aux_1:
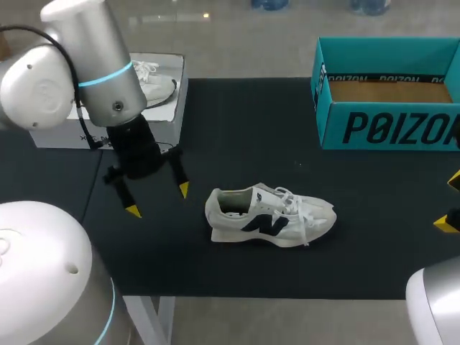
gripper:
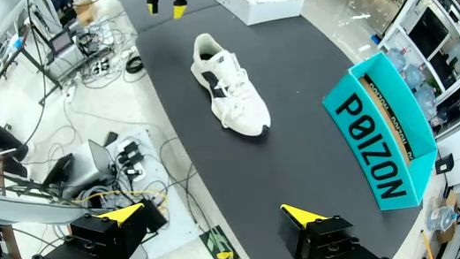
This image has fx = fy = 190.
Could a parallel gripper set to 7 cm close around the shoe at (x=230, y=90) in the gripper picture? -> no
